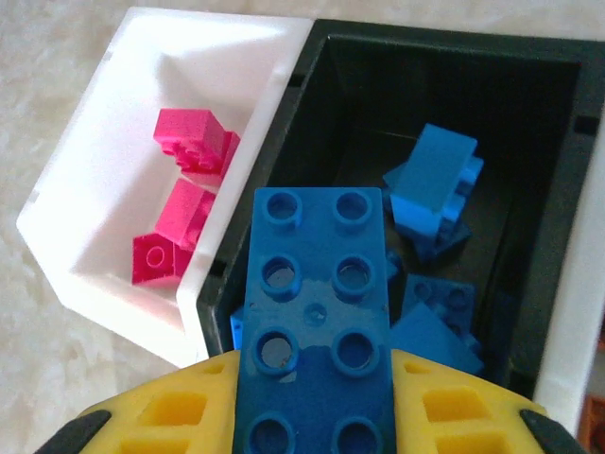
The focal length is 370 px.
The range from the camera to the spot at pixel (311, 259) is 8.2 cm.
The z-distance from the camera to the black rectangular tray at (435, 47) is 15.1 cm.
The real-world distance between the long blue studded plastic brick at (317, 303) and the black rectangular tray at (435, 47) is approximately 12.7 cm.
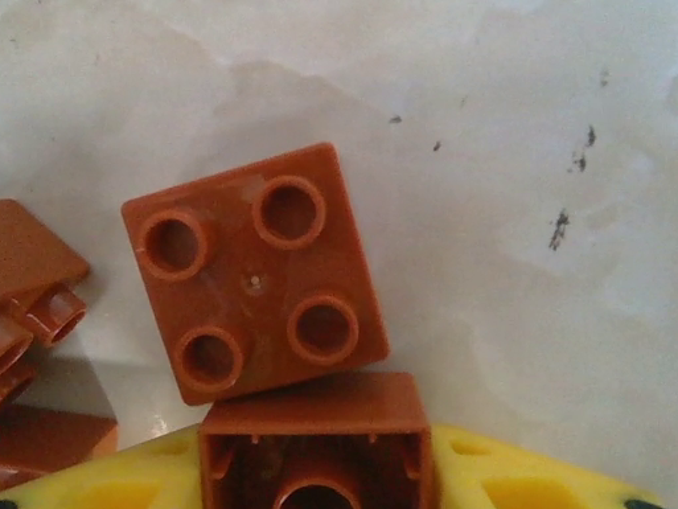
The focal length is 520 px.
The range from the camera to the spot at pixel (189, 17) is 8.6 cm.
The z-distance from the camera to the four-stud brick at (253, 273) is 7.1 cm.
The real-world distance between the four-stud brick at (253, 273) and the spot at pixel (8, 448) is approximately 5.3 cm.
